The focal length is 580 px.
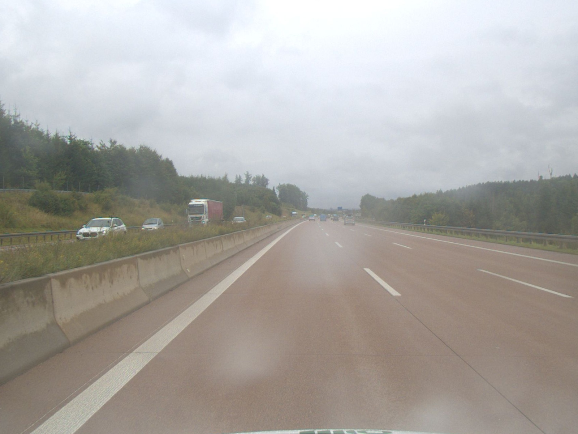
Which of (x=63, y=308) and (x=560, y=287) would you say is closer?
(x=63, y=308)

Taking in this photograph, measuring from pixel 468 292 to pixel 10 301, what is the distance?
8.82 metres

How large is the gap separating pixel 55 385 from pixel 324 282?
8844 mm

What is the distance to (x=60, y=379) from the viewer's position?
566 cm

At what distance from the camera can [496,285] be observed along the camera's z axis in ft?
43.0

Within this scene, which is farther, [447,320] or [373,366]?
[447,320]

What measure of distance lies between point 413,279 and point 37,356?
399 inches

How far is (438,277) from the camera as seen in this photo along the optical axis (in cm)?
1483

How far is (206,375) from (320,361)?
126 centimetres

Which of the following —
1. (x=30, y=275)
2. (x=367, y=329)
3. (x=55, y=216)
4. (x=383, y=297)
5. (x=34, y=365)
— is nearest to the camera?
(x=34, y=365)

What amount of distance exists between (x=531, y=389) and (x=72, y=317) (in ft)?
17.2

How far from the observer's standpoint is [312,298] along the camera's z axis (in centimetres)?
1093

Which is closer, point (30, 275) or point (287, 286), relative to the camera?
point (30, 275)

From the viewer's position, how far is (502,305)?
33.4 feet

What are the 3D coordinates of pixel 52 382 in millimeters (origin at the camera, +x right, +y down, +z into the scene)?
(-2166, 1441, 5454)

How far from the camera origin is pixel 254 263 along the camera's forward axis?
18686mm

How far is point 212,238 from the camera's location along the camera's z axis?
1908 centimetres

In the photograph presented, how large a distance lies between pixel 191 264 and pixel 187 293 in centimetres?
325

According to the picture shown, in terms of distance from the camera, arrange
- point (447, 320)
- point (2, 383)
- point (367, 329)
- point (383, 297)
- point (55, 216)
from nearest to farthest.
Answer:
point (2, 383)
point (367, 329)
point (447, 320)
point (383, 297)
point (55, 216)

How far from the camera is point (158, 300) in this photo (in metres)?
10.5

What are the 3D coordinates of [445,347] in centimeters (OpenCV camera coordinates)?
(185, 146, 680)

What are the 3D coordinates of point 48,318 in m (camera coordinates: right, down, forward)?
(-2.67, 1.08, 6.62)

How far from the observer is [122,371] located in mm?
5788
